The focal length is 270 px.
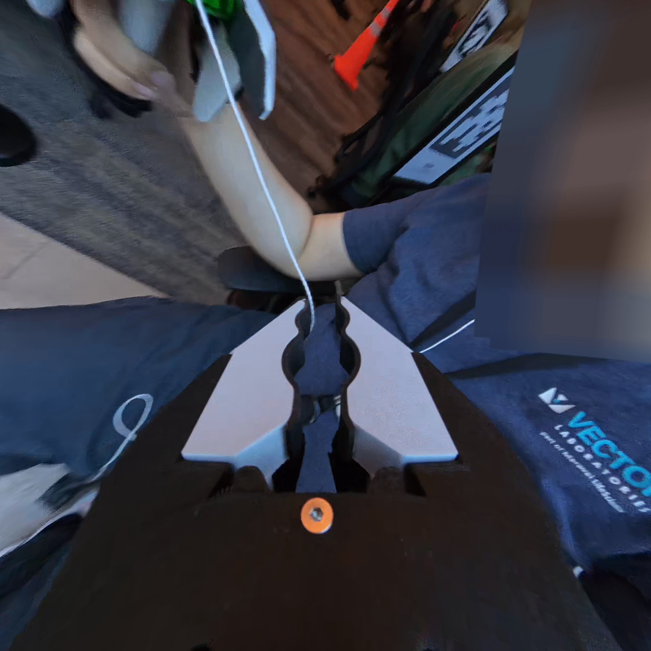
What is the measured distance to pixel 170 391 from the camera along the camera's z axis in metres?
0.327

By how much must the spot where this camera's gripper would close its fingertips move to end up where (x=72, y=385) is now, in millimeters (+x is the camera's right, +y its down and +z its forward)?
(-266, 77, 135)

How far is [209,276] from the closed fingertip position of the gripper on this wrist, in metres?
1.072

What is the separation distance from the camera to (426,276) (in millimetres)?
305

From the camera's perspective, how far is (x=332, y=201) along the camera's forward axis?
143.4 cm

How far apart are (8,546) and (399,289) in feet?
2.961

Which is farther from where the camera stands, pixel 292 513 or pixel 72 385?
pixel 72 385

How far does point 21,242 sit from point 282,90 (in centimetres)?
199.6

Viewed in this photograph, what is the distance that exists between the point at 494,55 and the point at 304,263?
100.5 cm

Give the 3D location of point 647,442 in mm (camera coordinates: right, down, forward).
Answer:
(238, 87, 202)

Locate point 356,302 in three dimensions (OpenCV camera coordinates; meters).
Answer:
(0.039, -0.029, 0.343)

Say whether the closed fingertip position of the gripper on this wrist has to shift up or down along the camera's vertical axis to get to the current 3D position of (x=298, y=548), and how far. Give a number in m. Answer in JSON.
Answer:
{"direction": "down", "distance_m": 0.052}

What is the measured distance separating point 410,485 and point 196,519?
0.145 feet

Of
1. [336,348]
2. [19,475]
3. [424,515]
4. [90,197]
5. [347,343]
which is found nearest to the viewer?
[424,515]

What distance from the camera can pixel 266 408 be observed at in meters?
0.075

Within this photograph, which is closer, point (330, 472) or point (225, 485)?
point (225, 485)

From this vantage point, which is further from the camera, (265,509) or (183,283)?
(183,283)

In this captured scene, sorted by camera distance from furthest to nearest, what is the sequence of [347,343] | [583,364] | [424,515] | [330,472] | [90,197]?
[90,197] → [330,472] → [583,364] → [347,343] → [424,515]

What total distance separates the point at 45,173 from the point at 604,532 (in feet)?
4.707

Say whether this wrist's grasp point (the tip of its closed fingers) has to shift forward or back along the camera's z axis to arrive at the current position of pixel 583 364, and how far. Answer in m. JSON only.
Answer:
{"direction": "forward", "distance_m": 0.071}

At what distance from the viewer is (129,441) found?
31.5cm

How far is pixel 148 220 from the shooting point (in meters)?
1.021

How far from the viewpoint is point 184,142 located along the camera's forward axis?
4.157ft

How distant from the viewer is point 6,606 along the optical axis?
0.740ft

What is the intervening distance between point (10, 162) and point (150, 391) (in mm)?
1038

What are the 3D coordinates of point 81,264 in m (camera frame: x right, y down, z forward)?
(-0.748, -0.187, 0.839)

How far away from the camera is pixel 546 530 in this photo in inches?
2.02
